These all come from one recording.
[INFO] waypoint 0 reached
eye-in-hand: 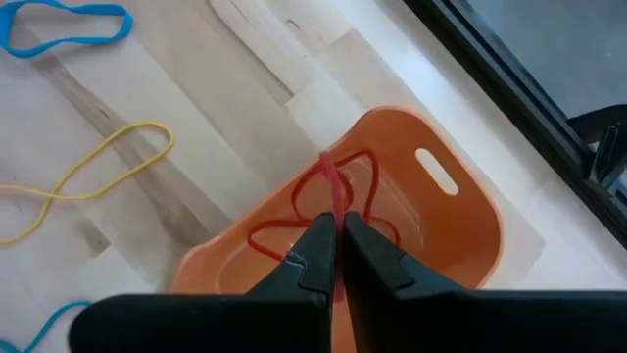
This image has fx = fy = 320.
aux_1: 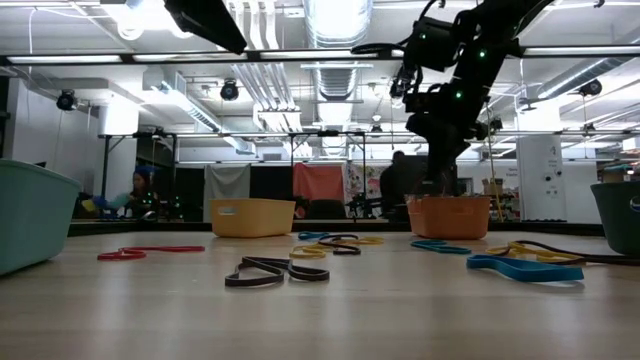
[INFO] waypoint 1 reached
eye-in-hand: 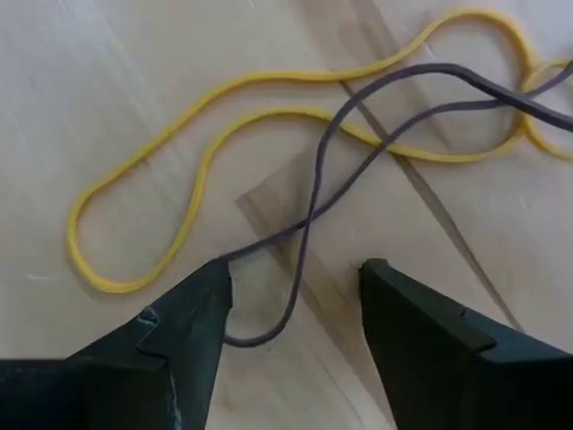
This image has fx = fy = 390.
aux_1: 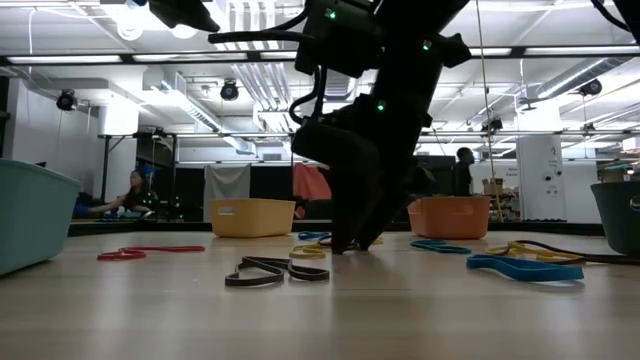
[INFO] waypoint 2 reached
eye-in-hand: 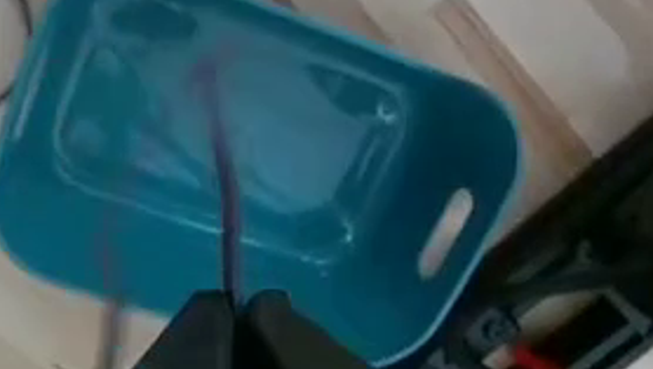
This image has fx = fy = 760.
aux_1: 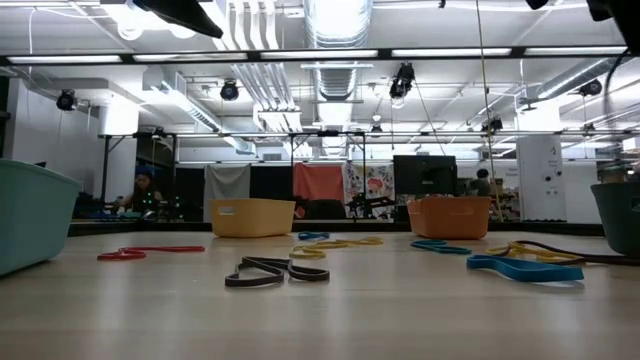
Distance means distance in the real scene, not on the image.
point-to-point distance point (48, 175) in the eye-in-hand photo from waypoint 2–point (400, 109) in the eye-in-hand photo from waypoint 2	132 millimetres
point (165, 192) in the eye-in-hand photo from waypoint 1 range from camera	108 millimetres
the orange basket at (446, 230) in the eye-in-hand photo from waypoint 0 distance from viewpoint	193 millimetres
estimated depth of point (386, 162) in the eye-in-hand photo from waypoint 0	206 millimetres
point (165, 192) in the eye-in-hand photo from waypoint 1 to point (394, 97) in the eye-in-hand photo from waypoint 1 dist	69 millimetres
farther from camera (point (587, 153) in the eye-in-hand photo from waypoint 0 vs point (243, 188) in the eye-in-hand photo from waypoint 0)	point (587, 153) in the eye-in-hand photo from waypoint 0
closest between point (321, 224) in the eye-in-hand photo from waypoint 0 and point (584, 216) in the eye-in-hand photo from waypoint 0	point (321, 224) in the eye-in-hand photo from waypoint 0
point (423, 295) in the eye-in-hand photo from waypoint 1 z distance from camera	83 millimetres
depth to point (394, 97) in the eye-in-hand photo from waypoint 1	108 millimetres
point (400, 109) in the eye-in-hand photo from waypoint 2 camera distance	295 millimetres
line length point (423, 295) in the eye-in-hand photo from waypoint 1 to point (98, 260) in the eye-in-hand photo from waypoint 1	86 millimetres
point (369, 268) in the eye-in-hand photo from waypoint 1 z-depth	101 millimetres
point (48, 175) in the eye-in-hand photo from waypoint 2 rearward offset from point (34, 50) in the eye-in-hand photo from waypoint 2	46 millimetres
